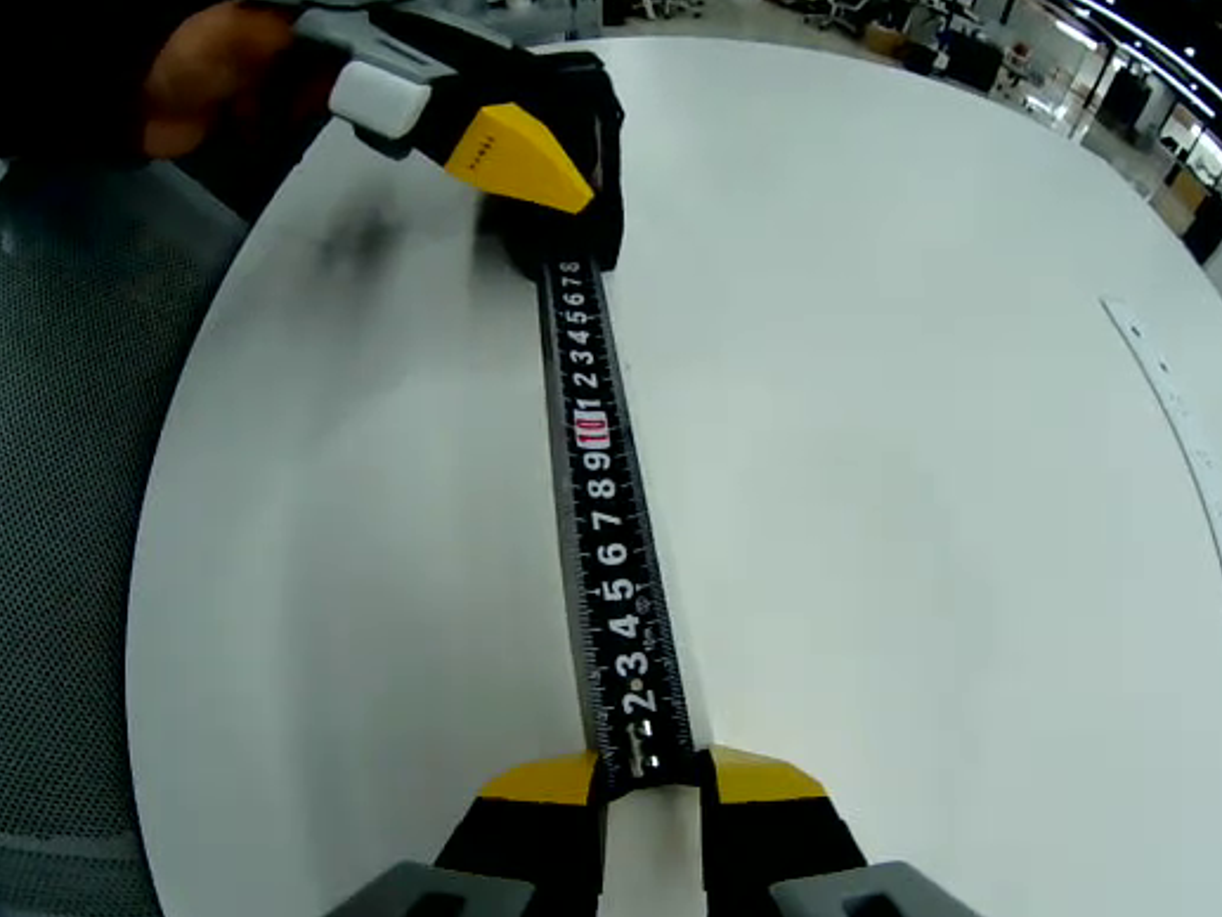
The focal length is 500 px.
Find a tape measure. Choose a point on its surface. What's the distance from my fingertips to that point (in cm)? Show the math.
Where the fingertips would meet: pixel (648, 744), depth ≈ 12.5 cm
Tape measure: pixel (618, 603), depth ≈ 12.7 cm
Ahead = object depth - fingertip depth = 12.7 - 12.5 = 0.2 cm
Right of the fingertips ≈ -0.8 cm
Down from the fingertips ≈ -3.9 cm
Straight-line distance = √(ahead² + right² + down²) = √(0.2² + (-0.8)² + (-3.9)²) = 4.0 cm
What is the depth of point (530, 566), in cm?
14.6
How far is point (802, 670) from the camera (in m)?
0.135
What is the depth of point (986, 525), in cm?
15.1
